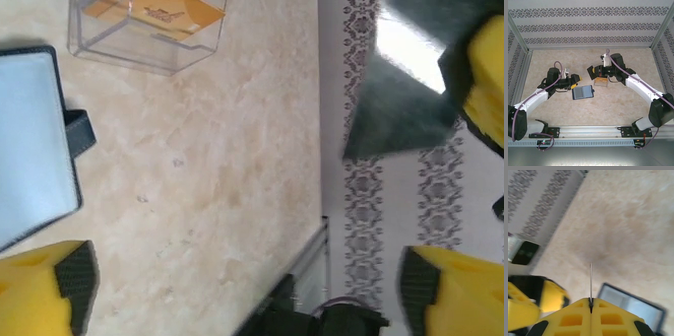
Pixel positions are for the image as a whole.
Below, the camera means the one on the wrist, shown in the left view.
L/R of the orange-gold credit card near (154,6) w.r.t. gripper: left
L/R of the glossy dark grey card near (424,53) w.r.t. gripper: right
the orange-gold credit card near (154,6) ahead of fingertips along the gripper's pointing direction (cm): 20.6
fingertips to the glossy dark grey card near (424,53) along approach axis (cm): 7.6
